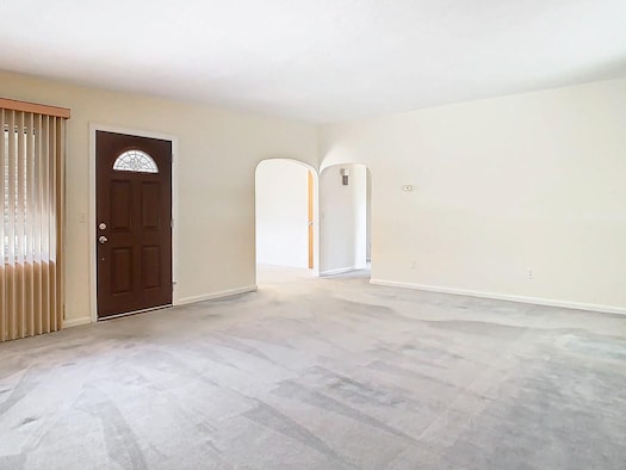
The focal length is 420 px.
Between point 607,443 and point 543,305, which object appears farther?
point 543,305

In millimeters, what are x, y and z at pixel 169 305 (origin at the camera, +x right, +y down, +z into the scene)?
(-1807, 892, 5344)

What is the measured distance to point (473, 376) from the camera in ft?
10.4

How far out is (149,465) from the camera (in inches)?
81.3

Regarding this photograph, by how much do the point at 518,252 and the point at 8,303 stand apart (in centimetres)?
576

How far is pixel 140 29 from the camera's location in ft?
10.1

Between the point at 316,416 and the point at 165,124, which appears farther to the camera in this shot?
the point at 165,124

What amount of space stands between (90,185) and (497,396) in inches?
171

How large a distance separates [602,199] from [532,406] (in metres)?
3.30

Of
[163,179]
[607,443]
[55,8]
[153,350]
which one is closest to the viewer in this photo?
[607,443]

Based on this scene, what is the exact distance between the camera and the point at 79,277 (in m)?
4.56

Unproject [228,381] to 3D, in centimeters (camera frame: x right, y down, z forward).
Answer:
(-61, 105, 306)

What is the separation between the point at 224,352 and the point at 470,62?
350cm

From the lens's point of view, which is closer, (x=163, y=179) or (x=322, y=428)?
(x=322, y=428)

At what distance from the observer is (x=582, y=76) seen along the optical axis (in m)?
4.61

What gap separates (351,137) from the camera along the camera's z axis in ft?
23.0

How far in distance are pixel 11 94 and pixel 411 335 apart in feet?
14.7

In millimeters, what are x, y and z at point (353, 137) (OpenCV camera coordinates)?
(665, -1608, 6994)

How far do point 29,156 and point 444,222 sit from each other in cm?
512

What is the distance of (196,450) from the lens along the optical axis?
2.20 m

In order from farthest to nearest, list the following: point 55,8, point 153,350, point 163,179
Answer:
point 163,179
point 153,350
point 55,8

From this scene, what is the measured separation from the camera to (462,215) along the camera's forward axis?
235 inches

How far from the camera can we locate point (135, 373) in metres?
3.20
